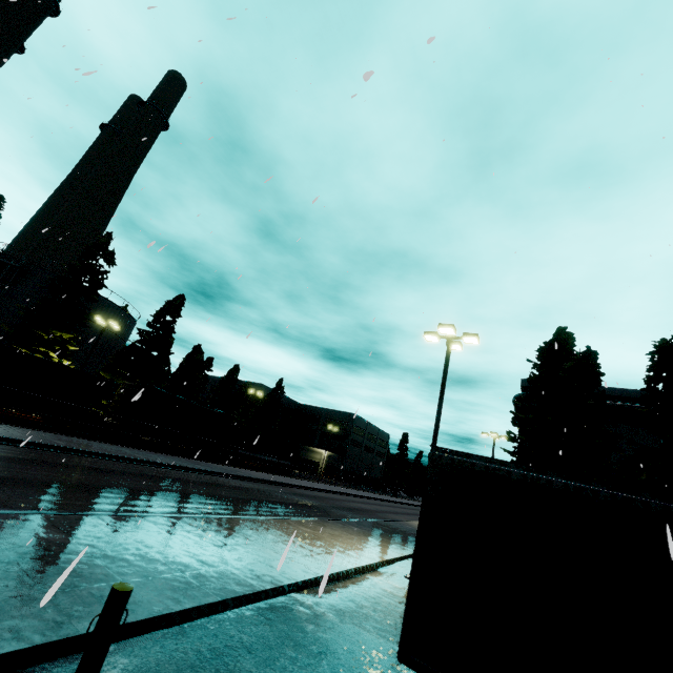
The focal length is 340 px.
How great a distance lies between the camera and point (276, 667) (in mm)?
5191

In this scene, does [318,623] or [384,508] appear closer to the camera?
[318,623]

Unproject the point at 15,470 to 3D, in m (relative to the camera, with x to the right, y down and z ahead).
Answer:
(-11.55, 4.82, 12.09)

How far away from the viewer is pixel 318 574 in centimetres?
941

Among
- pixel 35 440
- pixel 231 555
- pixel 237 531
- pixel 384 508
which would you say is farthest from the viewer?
pixel 384 508

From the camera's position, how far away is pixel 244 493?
21844 mm

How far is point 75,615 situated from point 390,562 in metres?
12.2

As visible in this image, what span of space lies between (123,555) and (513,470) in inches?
309

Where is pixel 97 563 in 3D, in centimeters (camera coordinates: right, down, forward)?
(-458, 434, 645)

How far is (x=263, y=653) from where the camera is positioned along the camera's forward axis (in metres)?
5.44

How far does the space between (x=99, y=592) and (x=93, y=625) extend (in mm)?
982

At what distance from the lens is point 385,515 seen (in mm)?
33375

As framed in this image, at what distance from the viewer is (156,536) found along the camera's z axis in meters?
8.73

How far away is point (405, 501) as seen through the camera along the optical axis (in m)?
71.8

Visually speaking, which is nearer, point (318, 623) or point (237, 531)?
point (318, 623)

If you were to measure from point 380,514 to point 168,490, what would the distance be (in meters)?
23.1

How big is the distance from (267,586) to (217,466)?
86.8 feet

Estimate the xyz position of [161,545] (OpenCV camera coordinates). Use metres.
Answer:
(-4.30, 5.13, 8.27)

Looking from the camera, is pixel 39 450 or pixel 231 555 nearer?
pixel 231 555

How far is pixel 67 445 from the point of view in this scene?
19.0 meters

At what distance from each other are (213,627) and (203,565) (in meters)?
2.21

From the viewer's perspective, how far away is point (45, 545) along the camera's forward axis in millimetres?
6566

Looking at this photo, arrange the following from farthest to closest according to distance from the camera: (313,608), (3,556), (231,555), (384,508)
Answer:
(384,508)
(231,555)
(313,608)
(3,556)
